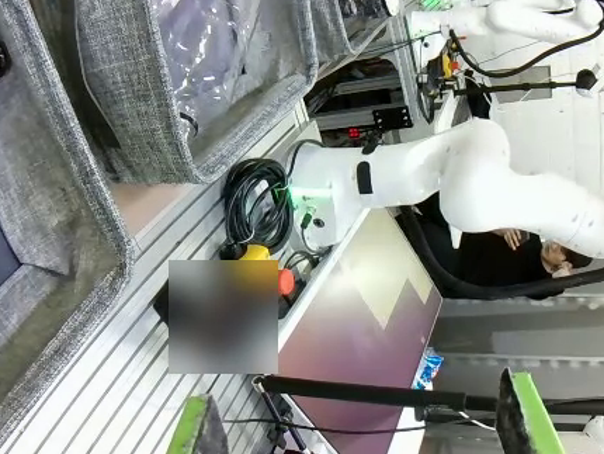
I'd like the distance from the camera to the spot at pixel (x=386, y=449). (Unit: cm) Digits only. 95.6
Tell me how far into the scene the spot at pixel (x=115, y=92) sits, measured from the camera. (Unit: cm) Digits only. 33.1
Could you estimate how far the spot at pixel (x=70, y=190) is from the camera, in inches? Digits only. 12.5
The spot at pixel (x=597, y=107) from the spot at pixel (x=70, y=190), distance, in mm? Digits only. 3422
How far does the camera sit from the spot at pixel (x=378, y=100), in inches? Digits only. 86.2
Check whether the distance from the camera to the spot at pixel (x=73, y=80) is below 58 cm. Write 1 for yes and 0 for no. 1
